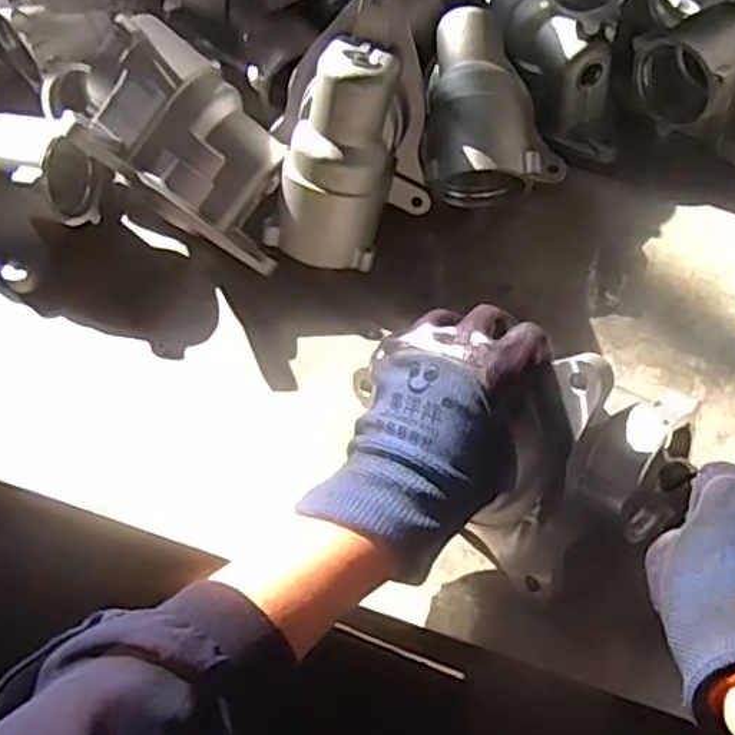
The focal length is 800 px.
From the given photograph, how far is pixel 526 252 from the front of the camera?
0.588m

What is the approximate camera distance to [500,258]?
58.8 cm

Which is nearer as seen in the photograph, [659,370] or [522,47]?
[659,370]

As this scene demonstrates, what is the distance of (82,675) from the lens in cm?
30.2

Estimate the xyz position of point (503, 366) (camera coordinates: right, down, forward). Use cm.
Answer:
(6.5, -0.1, 37.8)

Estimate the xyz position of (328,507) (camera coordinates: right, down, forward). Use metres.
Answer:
(-0.017, 0.064, 0.368)

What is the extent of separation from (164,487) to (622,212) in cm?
38.5

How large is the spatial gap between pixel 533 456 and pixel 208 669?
0.189 meters

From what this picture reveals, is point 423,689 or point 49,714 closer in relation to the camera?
point 49,714

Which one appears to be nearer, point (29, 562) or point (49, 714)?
point (49, 714)

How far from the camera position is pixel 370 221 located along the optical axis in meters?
0.561

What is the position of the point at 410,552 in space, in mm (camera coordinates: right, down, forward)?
(20, 85, 369)

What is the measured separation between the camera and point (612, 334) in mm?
532

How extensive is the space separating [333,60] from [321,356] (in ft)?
0.627

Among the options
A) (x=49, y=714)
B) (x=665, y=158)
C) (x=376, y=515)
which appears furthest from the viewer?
(x=665, y=158)

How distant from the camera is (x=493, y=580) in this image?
1.434ft

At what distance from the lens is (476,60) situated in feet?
1.860

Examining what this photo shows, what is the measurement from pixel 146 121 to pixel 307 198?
120 millimetres

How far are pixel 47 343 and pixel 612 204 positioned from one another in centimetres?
42.6

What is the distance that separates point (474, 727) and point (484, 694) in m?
0.025

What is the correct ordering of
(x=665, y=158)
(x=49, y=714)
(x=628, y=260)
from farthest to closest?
1. (x=665, y=158)
2. (x=628, y=260)
3. (x=49, y=714)

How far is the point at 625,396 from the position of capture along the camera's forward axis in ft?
1.366

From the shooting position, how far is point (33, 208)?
0.587 meters
